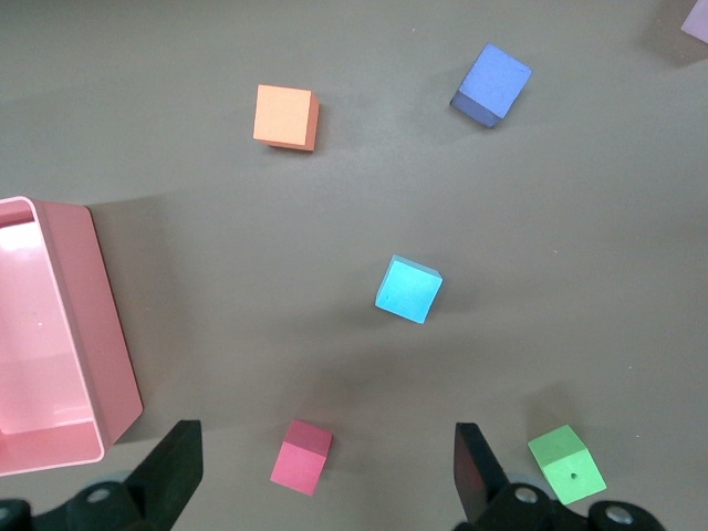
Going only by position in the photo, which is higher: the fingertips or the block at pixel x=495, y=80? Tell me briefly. In the photo, the block at pixel x=495, y=80 appears higher than the fingertips.
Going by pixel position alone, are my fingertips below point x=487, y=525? No.
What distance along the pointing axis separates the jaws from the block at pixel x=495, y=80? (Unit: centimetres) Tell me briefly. 32.0 cm from the fingertips.
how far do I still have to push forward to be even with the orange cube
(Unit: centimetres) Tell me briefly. 33.3 cm along the approach axis.
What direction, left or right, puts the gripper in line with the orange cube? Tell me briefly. left
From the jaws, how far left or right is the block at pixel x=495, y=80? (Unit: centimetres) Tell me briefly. Close to 15.9 cm to the right.
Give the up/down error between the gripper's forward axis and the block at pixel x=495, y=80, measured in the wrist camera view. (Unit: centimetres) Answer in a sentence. Moving 24.1 cm up aligns it.
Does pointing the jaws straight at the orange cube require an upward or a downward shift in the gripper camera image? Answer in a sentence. Move up in the image.
